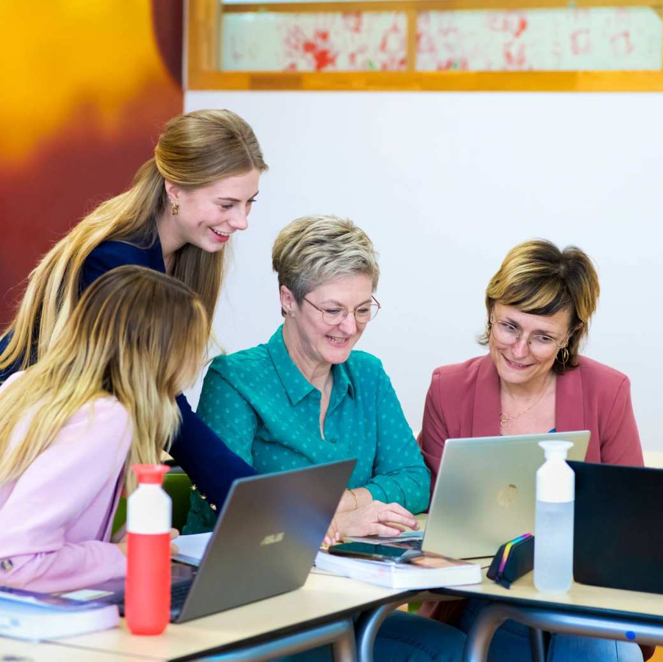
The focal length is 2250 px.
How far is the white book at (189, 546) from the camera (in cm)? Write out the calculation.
Opposite edges: (172, 543), (208, 543)
True size ≈ 5.9 cm
Apparent size = 208 - 172 = 36 px
Depth = focal length · true size / apparent size = 2250 · 5.9 / 36 = 368.8 cm
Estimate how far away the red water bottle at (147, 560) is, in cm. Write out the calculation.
Opposite edges: (147, 464), (147, 635)
True size ≈ 24.6 cm
Apparent size = 635 - 464 = 171 px
Depth = focal length · true size / apparent size = 2250 · 24.6 / 171 = 323.7 cm
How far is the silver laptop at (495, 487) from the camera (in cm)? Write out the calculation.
Opposite edges: (440, 460), (583, 460)
True size ≈ 23.8 cm
Apparent size = 583 - 440 = 143 px
Depth = focal length · true size / apparent size = 2250 · 23.8 / 143 = 374.5 cm
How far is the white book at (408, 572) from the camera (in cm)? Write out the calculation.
Opposite edges: (315, 568), (482, 576)
True size ≈ 26.8 cm
Apparent size = √((482 - 315)² + (576 - 568)²) = 167 px
Depth = focal length · true size / apparent size = 2250 · 26.8 / 167 = 361.1 cm
